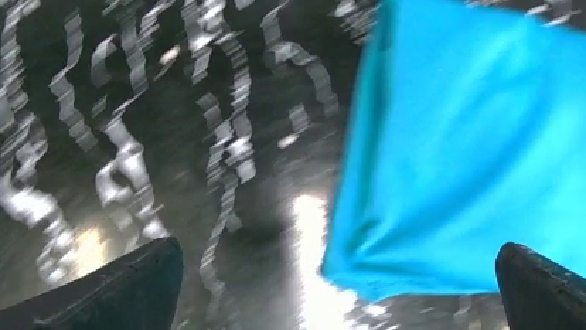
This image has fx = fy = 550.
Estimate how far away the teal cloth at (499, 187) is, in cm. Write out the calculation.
Actual span ≈ 18.2 cm
Edges: (478, 292), (534, 17)
Span in the image = √((534 − 478)² + (292 − 17)²) = 281 px
Depth = focal length × actual span ÷ span in the image = 550 × 18.2 ÷ 281 = 35.6 cm
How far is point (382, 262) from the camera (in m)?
0.347
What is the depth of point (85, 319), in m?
0.096
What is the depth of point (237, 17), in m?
0.352
